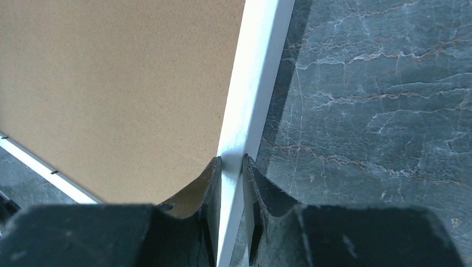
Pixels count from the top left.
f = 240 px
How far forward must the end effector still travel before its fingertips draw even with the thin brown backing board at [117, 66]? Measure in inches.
around 3.1 inches
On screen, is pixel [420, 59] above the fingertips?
yes
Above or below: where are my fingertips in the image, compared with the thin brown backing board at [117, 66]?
below
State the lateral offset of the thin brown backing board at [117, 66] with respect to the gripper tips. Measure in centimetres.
left by 9.1 centimetres
